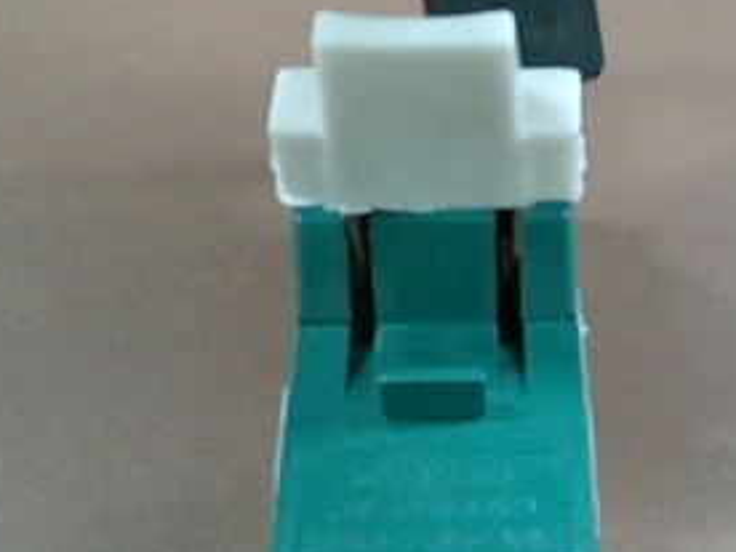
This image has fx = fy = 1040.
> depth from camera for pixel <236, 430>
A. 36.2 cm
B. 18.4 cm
B. 18.4 cm
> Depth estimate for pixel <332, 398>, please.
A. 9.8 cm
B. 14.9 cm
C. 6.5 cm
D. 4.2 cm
B. 14.9 cm
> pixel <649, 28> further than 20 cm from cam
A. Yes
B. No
A. Yes
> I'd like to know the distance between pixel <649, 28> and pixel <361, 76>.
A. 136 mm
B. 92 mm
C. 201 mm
A. 136 mm
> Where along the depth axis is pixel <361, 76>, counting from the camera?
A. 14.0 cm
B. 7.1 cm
A. 14.0 cm
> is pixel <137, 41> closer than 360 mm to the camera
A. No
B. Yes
B. Yes
